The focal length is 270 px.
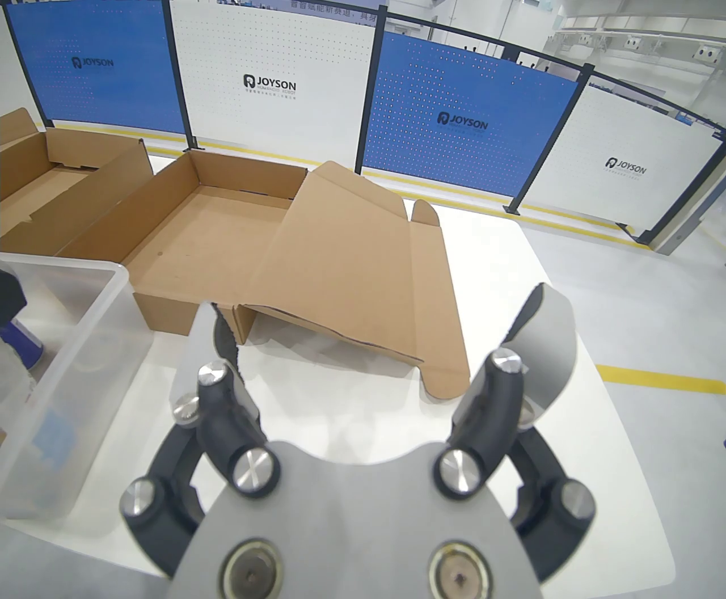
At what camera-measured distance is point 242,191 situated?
1.662 feet

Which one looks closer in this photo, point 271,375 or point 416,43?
point 271,375

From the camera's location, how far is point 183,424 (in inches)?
2.94

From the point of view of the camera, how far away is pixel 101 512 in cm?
18.3

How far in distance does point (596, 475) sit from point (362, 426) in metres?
0.247

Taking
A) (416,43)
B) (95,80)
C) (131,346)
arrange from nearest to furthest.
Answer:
(131,346) < (416,43) < (95,80)

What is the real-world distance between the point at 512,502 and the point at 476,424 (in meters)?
0.251

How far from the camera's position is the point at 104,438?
21.8cm

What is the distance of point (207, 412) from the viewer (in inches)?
2.83

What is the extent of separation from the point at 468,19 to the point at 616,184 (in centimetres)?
184.0

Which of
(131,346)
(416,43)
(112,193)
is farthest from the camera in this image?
(416,43)

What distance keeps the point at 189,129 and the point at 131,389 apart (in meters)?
2.761

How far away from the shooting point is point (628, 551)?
0.701ft

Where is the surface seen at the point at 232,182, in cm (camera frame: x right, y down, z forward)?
(-24.2, -19.7, 49.5)

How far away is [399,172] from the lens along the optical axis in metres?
2.390

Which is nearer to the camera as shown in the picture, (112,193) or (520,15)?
(112,193)

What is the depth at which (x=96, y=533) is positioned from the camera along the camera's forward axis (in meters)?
0.174

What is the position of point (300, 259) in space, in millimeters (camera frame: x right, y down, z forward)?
(-74, -34, 322)

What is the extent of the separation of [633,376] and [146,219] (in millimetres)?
2054

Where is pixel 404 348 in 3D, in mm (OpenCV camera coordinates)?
(44, 64, 289)

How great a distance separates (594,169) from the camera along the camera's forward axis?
2.149 metres

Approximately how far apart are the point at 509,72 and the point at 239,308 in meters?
2.425

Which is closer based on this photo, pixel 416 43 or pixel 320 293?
pixel 320 293
